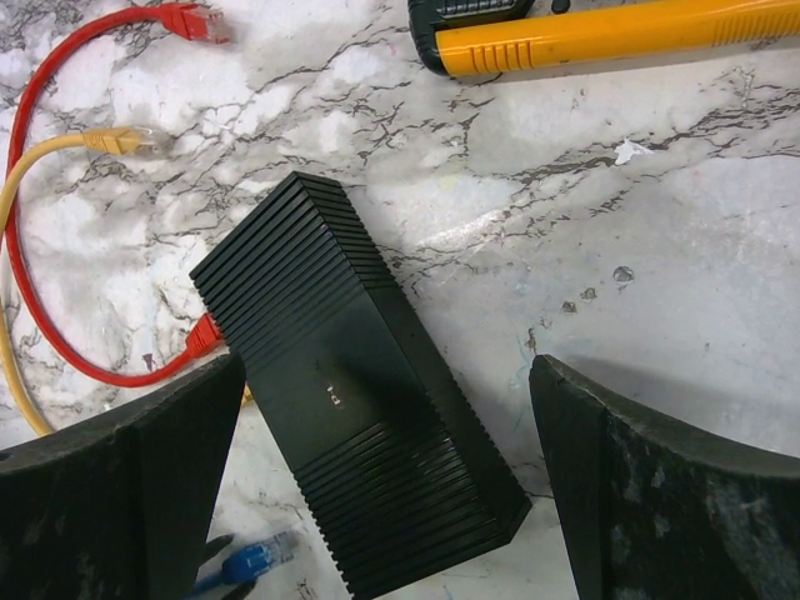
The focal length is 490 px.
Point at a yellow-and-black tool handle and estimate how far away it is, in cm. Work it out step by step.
Position in the image: (456, 46)
Endpoints: (414, 38), (774, 38)
Size in the image = 774 − 414 = 360 px
Actual size ≈ 10.3 cm
Distance = focal length × actual size ÷ size in the image = 490 × 10.3 ÷ 360 = 14.0 cm
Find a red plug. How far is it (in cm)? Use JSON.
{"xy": [195, 21], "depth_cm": 20.7}
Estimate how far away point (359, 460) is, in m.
0.17
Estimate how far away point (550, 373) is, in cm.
12.9
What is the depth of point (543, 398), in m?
0.14
